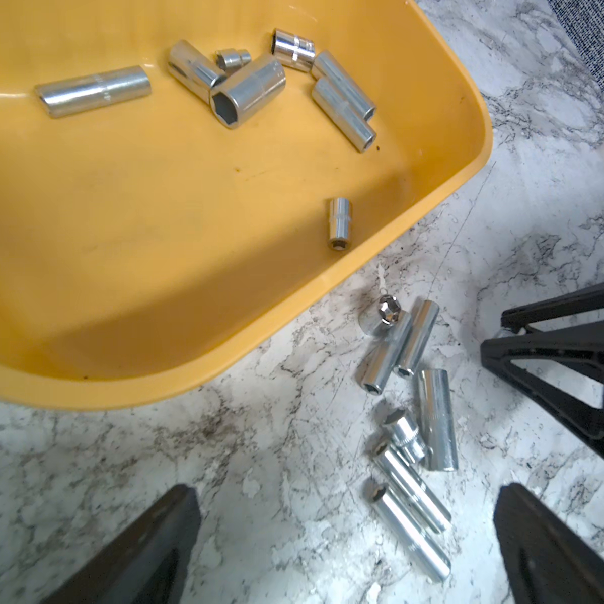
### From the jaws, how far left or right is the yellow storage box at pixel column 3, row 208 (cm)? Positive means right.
-12.6

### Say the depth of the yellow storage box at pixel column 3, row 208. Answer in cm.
12.6

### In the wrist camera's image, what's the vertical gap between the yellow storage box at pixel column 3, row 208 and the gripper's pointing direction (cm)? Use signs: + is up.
6.2

